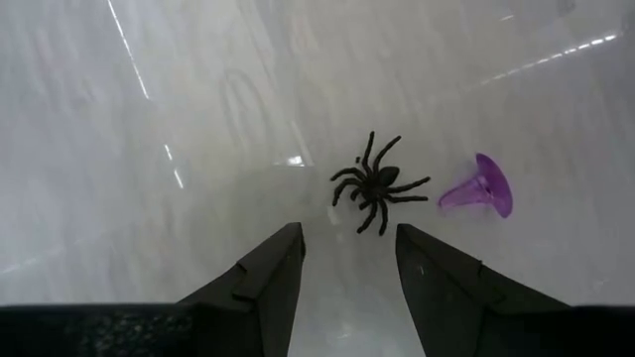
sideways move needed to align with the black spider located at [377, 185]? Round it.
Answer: 1 cm to the right
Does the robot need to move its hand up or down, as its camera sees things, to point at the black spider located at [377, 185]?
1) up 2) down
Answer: 1)
